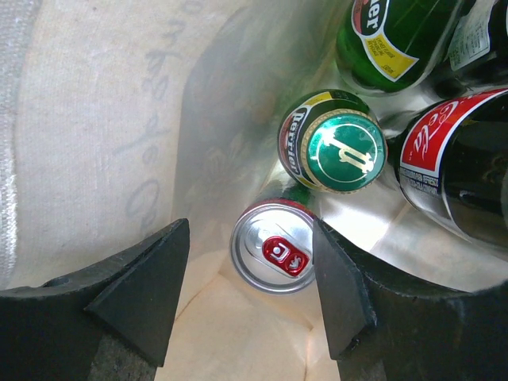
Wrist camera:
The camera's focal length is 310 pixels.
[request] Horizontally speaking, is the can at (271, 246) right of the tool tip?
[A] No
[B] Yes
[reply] [B]
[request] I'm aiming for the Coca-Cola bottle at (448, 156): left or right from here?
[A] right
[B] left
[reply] [A]
